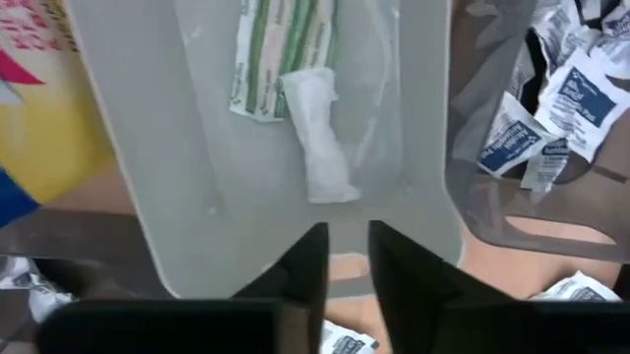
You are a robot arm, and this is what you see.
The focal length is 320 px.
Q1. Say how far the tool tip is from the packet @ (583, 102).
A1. Something like 17.8 cm.

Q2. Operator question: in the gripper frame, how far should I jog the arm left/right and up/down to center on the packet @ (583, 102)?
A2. Shift 14.7 cm to the right and 3.3 cm up.

